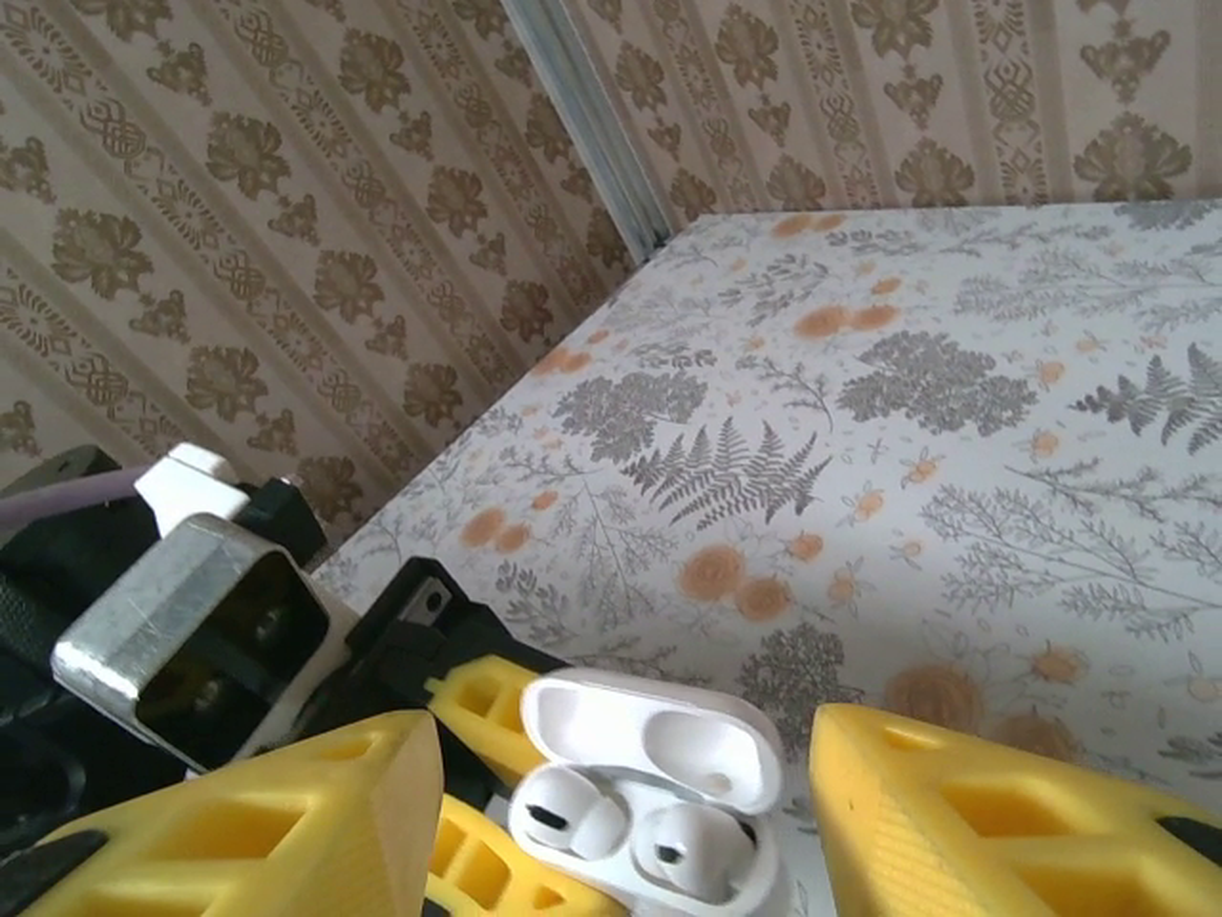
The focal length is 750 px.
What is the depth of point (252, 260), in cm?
65.0
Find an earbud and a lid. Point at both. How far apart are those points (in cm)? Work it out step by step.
Earbud: pixel (575, 816), depth ≈ 14.9 cm
Lid: pixel (701, 740), depth ≈ 14.8 cm
Offset across the image ≈ 3.0 cm
Depth offset = 14.9 − 14.8 = 0.1 cm
Total distance = √(offset across the image² + depth offset²) = √(3.0² + 0.1²) = 3.0 cm
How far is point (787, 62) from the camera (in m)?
0.622
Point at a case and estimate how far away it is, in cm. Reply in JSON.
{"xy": [659, 744], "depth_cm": 15.2}
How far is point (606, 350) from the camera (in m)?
0.705
